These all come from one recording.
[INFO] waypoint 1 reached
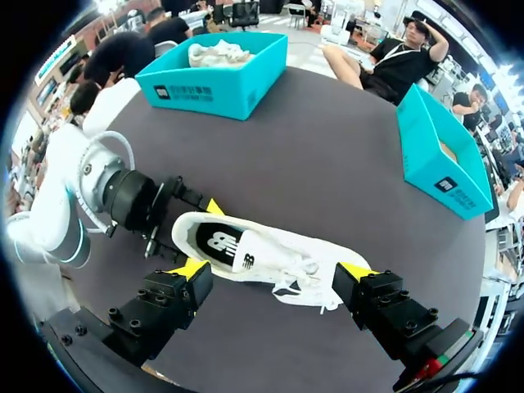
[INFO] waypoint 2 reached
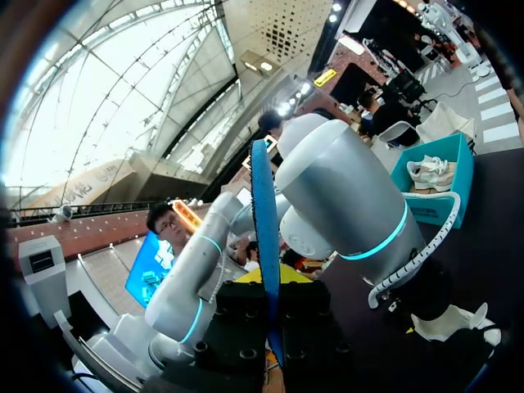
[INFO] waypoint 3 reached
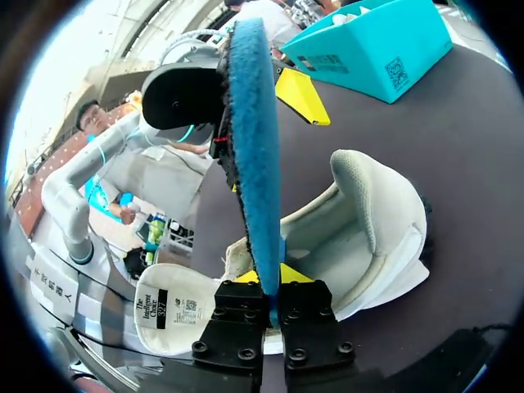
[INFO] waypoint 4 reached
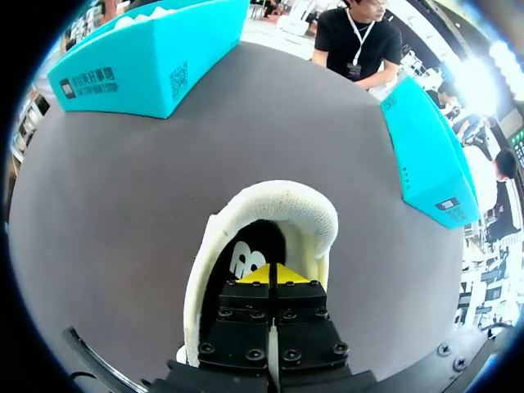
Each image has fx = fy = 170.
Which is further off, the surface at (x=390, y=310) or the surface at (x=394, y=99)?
the surface at (x=394, y=99)
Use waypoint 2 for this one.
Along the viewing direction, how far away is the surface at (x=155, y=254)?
roughly 1.149 m
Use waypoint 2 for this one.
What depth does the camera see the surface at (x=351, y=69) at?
roughly 3.978 m
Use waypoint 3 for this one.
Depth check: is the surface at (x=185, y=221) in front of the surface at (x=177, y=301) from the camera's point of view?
no
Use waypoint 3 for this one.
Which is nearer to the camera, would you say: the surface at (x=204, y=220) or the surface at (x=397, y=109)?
the surface at (x=397, y=109)
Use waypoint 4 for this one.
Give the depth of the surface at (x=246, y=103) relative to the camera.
roughly 0.220 m
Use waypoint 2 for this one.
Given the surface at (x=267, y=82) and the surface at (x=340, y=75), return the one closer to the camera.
the surface at (x=340, y=75)
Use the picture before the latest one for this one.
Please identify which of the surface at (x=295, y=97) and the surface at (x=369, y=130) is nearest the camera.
the surface at (x=295, y=97)
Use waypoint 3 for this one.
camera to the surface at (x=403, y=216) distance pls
roughly 0.066 m
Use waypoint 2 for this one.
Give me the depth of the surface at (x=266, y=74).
roughly 5.123 m
